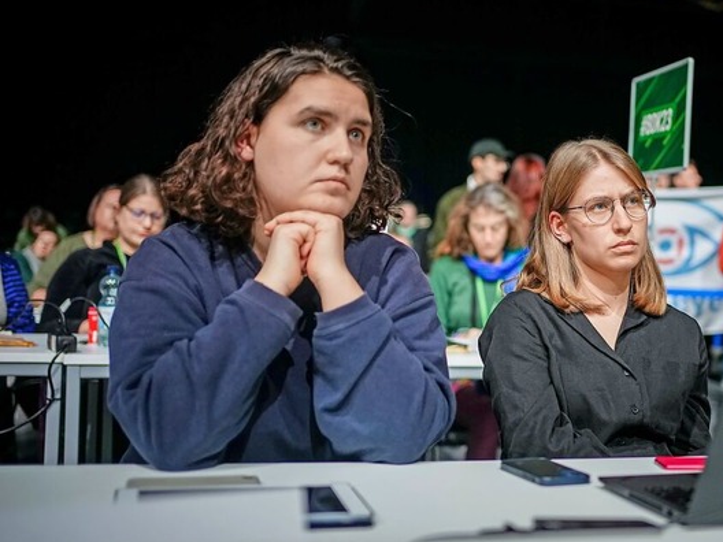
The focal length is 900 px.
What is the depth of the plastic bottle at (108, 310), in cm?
353.3
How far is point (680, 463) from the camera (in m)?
1.400
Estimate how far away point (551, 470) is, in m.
1.260
